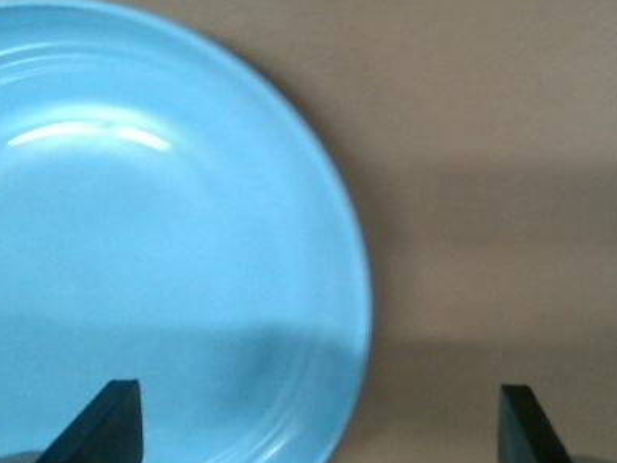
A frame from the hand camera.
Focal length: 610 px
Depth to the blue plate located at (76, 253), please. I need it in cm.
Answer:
Around 22.7 centimetres.
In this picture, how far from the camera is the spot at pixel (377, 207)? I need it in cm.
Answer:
About 21.9 centimetres.
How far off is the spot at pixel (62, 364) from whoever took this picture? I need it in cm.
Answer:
23.6 centimetres.
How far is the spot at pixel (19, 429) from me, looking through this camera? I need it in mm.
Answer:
About 243 millimetres.
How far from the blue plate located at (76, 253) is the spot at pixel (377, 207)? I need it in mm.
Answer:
Straight line: 108 millimetres.
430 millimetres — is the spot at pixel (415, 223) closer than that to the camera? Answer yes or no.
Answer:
yes
